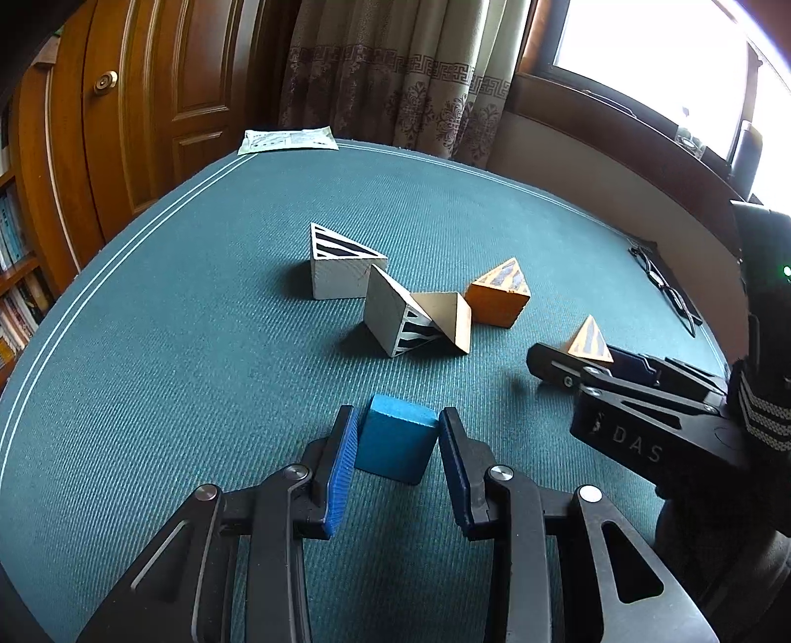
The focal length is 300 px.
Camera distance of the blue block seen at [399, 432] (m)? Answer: Around 0.113 meters.
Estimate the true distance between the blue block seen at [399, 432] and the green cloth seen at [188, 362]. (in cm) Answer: I get 11.1 centimeters.
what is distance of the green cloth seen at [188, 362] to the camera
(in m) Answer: Looks like 0.129 meters.
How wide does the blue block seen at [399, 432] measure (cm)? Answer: Best guess: 2.9 centimeters.
